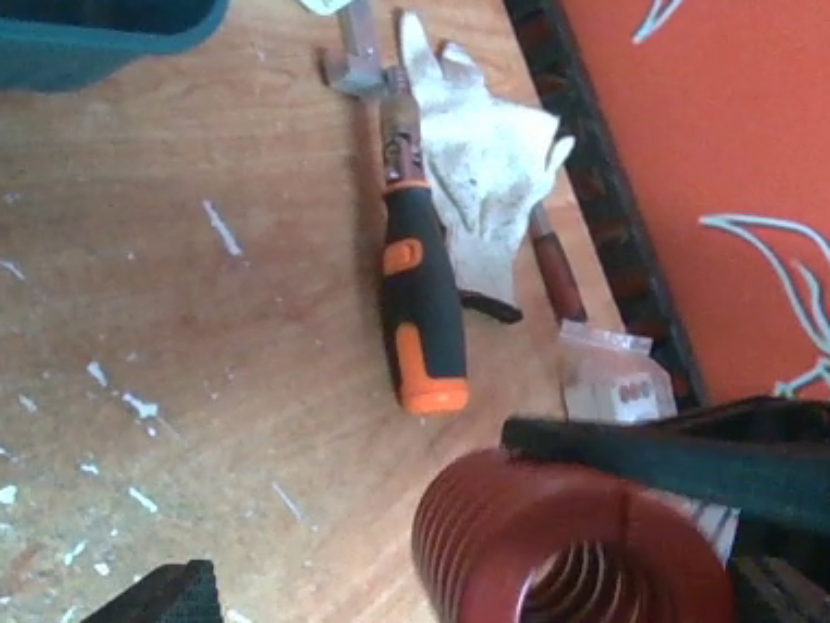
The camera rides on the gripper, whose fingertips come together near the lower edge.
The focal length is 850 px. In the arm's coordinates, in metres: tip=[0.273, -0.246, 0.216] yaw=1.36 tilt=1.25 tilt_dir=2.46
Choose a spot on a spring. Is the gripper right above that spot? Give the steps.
Spring: pixel (578, 604)
Going straight down, the gripper lands at: (467, 596)
Offset right in the picture: about 0.010 m
Offset up in the picture: about 0.000 m
Picture right, in the arm's axes = (cos(yaw), sin(yaw)) = (cos(1.36), sin(1.36)) = (0.209, 0.978)
Picture up, in the arm's axes = (-sin(yaw), cos(yaw)) = (-0.978, 0.209)
Move = offset right * picture right + offset up * picture up = 0.010 * (0.209, 0.978) + 0.000 * (-0.978, 0.209) = (0.002, 0.010) m
Target = tip + move = (0.273, -0.246) + (0.002, 0.010) = (0.275, -0.236) m
Length of the move = sqrt(0.002^2 + 0.010^2) = 0.010 m
Lined up (within 0.02 m)? 0.010 < 0.02, so yes
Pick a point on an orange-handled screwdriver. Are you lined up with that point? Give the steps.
Orange-handled screwdriver: pixel (415, 310)
Going straight down, the gripper lands at: (467, 596)
Offset right in the picture: about 0.189 m, after correcting for the viewing angle (in raw pixels, the point is left of the landing spot)
Offset up in the picture: about 0.192 m
Picture right, in the arm's axes = (cos(yaw), sin(yaw)) = (cos(1.36), sin(1.36)) = (0.209, 0.978)
Picture up, in the arm's axes = (-sin(yaw), cos(yaw)) = (-0.978, 0.209)
Move = offset right * picture right + offset up * picture up = 0.189 * (0.209, 0.978) + 0.192 * (-0.978, 0.209) = (-0.148, 0.225) m
Target = tip + move = (0.273, -0.246) + (-0.148, 0.225) = (0.125, -0.021) m
Length of the move = sqrt((-0.148)^2 + 0.225^2) = 0.269 m
Lined up (within 0.02 m)? 0.269 >= 0.02, so no
